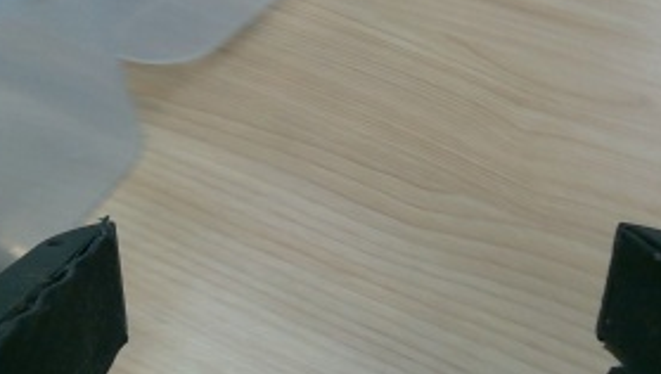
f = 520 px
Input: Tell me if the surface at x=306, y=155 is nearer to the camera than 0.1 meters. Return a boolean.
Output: False
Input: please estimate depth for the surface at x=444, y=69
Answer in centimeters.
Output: Roughly 25.8 centimeters.
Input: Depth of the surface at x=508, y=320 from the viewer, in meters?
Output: Roughly 0.180 meters.
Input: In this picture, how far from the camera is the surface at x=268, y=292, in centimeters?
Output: Roughly 18.3 centimeters.
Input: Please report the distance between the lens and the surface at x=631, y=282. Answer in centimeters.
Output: Roughly 8.5 centimeters.
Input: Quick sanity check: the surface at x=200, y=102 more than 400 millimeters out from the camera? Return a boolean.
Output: False
